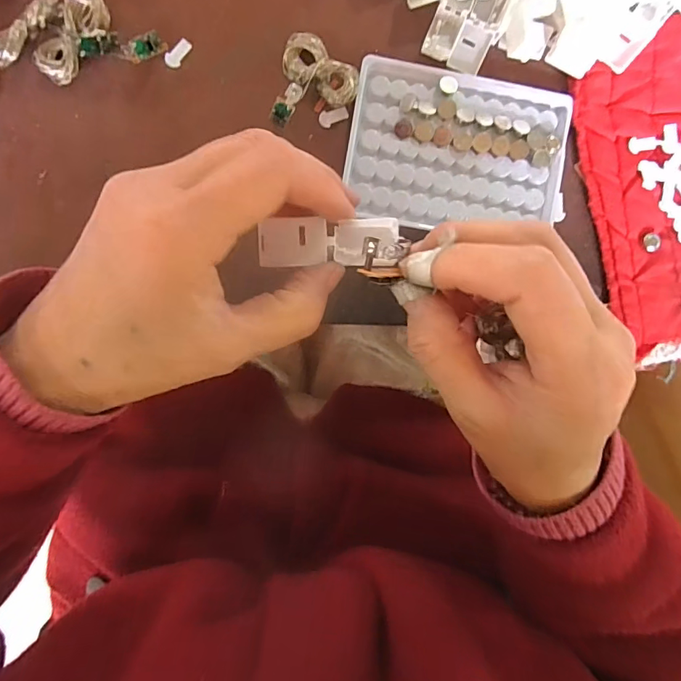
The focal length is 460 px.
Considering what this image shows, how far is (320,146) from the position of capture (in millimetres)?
262

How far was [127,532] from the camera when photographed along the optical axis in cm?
33.2

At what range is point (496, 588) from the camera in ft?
0.925

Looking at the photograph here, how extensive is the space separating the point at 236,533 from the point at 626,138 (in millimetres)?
363

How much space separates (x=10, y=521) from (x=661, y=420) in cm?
81.3

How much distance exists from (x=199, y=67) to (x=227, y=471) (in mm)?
282

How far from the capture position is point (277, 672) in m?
0.187

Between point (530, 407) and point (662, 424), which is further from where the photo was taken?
point (662, 424)

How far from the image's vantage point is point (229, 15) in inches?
9.87

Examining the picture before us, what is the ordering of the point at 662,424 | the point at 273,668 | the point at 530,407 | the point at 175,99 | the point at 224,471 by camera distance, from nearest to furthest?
1. the point at 530,407
2. the point at 273,668
3. the point at 175,99
4. the point at 224,471
5. the point at 662,424

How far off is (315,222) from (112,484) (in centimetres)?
27.1

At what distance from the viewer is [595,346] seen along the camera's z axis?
140mm

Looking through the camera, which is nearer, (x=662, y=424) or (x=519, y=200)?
(x=519, y=200)

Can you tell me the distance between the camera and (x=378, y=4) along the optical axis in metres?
0.250

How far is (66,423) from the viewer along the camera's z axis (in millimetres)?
165

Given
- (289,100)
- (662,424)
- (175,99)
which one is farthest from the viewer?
(662,424)

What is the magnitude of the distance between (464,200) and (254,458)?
0.815 ft

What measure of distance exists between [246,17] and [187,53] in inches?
1.62

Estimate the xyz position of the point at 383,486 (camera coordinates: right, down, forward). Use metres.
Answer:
(0.032, 0.103, 0.347)

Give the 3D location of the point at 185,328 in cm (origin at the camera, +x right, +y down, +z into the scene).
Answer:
(-5.1, -0.5, 15.2)

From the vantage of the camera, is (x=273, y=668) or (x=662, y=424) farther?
(x=662, y=424)

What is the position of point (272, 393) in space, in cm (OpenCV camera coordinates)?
(-5.7, 4.1, 39.2)

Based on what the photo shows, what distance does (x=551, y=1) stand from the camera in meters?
0.239
